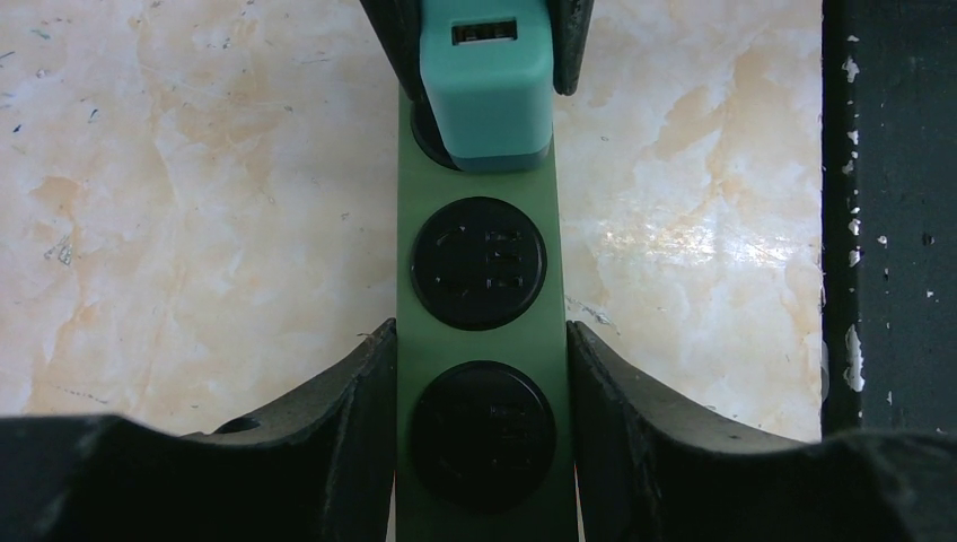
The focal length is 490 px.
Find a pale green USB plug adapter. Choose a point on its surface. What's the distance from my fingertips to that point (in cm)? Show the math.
Where the fingertips would meet: pixel (486, 334), depth ≈ 14.9 cm
Pale green USB plug adapter: pixel (486, 62), depth ≈ 9.1 cm
Forward = object depth - fingertip depth = 9.1 - 14.9 = -5.8 cm
Right of the fingertips ≈ 0.0 cm
Down from the fingertips ≈ -5.8 cm
Distance = √(forward² + right² + down²) = √((-5.8)² + 0.0² + (-5.8)²) = 8.2 cm
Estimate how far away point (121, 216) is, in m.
0.18
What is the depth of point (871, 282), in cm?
14.4
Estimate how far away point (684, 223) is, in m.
0.16
